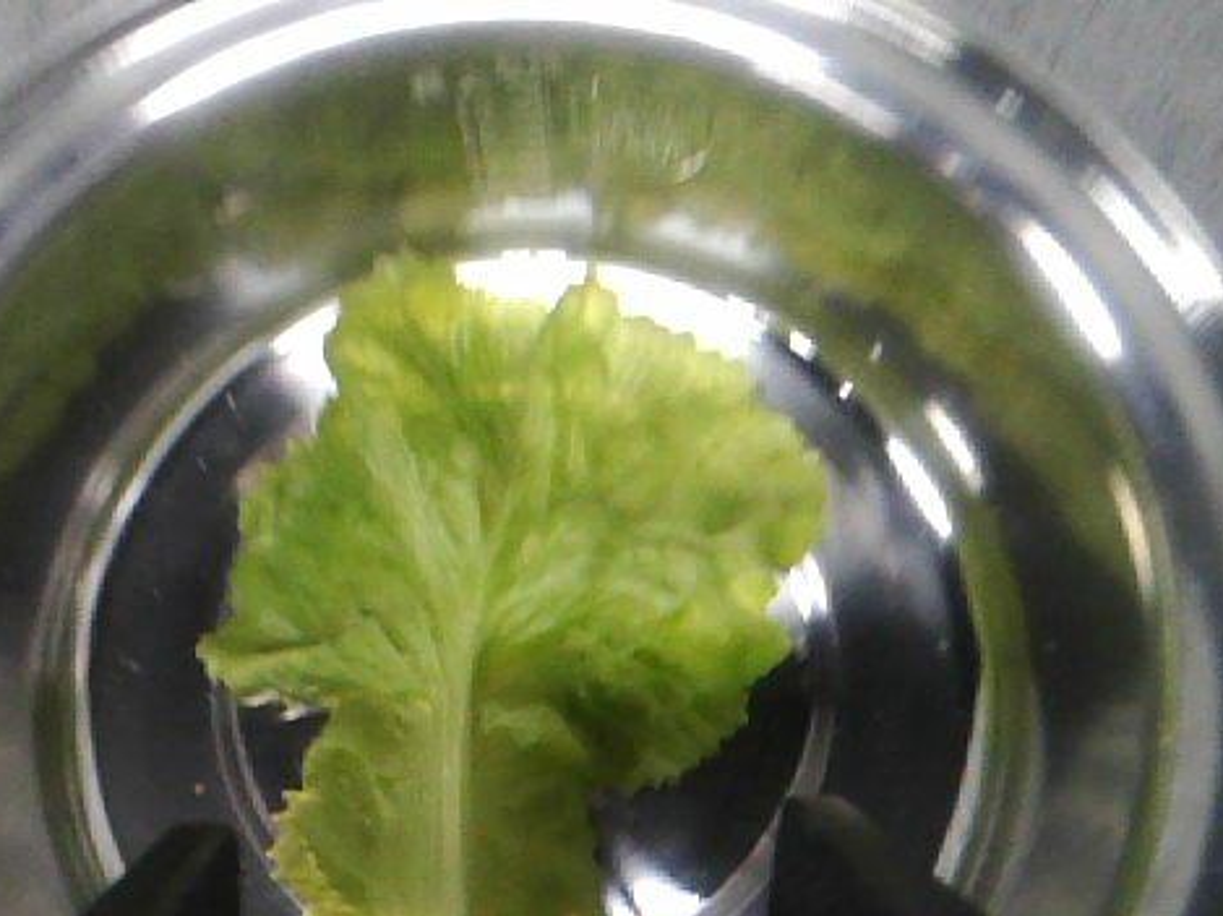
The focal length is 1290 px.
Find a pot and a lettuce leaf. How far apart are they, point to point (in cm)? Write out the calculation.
Pot: at (1065, 619), depth ≈ 22.0 cm
Lettuce leaf: at (520, 549), depth ≈ 26.9 cm
Gap across the image ≈ 9.2 cm
Depth gap = 26.9 - 22.0 = 4.9 cm
Total distance = √(gap across the image² + depth gap²) = √(9.2² + 4.9²) = 10.4 cm
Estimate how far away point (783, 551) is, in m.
0.259
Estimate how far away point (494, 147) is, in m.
0.259
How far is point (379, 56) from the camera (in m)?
0.238
